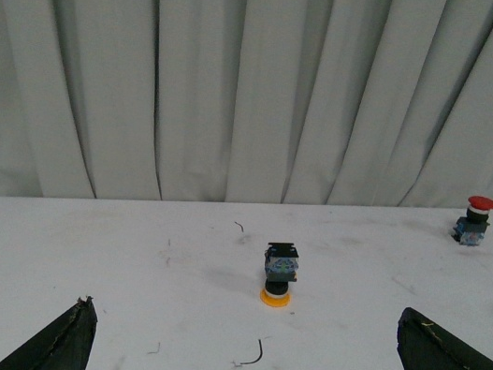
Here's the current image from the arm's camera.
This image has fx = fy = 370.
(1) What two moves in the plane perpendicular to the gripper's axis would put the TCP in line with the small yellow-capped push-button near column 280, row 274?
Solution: Right 3.1 in, then down 8.1 in.
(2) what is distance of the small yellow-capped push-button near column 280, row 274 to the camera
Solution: Around 17.6 in.
